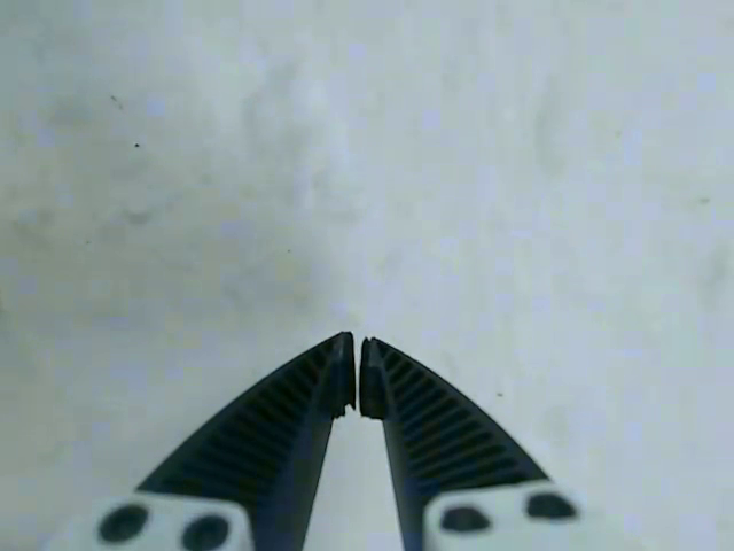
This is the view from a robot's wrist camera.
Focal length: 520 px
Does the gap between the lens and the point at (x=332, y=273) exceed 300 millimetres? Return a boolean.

false

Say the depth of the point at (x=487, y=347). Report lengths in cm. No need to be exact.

~15 centimetres

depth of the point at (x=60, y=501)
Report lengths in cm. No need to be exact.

~16 centimetres

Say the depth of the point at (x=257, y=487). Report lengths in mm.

~83 millimetres

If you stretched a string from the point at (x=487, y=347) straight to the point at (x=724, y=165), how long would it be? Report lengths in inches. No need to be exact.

~3 inches

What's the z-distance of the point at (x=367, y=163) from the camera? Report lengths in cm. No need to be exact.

~14 centimetres

